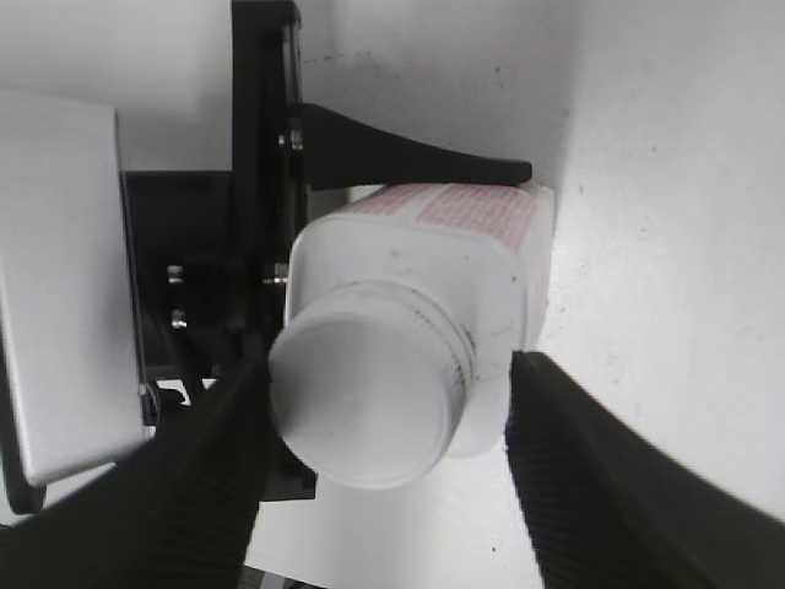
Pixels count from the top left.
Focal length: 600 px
[request] Please tell me how far I should go up or down in the gripper's frame to center on the bottle at x=418, y=285.
[reply] 2.1 centimeters up
[request] What advance is still needed to bring the fingertips level with the bottle at x=418, y=285?
[reply] 0.8 centimeters
[request] left/right distance from the fingertips to the bottle at x=418, y=285
[reply] 0.6 centimeters right
